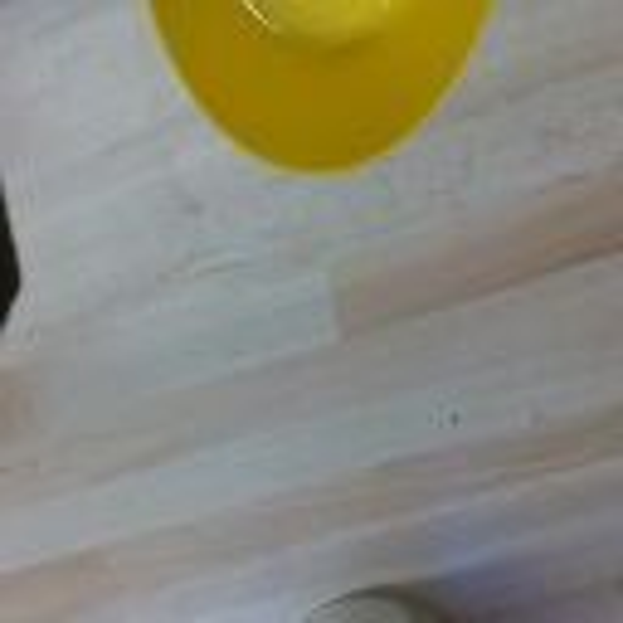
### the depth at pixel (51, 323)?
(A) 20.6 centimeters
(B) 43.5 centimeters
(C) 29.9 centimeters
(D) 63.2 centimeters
C

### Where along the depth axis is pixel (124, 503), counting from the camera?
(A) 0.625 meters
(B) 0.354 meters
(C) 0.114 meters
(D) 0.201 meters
B

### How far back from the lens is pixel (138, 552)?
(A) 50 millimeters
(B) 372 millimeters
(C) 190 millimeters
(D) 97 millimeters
B

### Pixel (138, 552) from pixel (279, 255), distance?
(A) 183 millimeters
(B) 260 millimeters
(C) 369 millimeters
A

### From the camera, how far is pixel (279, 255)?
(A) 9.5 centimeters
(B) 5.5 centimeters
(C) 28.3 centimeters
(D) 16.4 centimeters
C

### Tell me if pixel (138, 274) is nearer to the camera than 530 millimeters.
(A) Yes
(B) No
A

